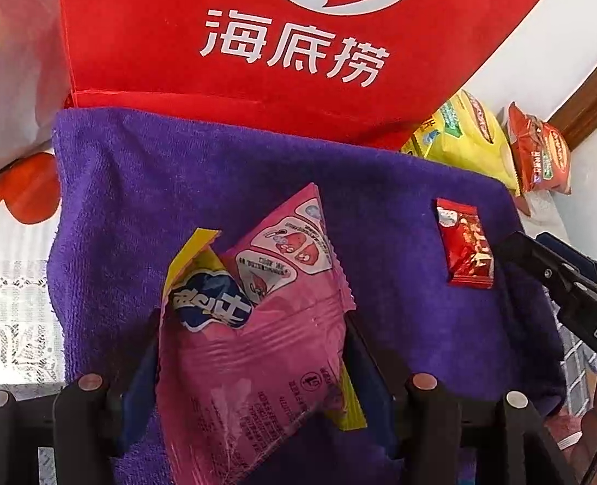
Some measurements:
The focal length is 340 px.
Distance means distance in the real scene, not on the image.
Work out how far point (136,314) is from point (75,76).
12.0 centimetres

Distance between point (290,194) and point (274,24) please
10.0 centimetres

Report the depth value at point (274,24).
12.8 centimetres

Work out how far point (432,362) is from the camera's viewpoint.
19.7 centimetres

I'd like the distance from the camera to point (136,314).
13.0 centimetres

